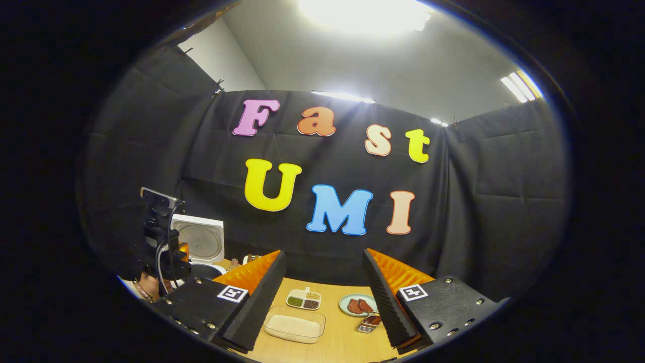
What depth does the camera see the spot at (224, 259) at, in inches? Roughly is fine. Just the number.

28

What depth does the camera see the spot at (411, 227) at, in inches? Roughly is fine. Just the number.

33

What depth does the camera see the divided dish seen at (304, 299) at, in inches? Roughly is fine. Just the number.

22

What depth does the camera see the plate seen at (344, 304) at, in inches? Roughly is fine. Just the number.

22

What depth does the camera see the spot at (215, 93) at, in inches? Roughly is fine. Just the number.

34

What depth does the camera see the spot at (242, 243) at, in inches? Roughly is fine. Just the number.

30

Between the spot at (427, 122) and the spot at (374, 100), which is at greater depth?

spot at (374, 100)

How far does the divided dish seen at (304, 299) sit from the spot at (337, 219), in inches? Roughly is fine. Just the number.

20

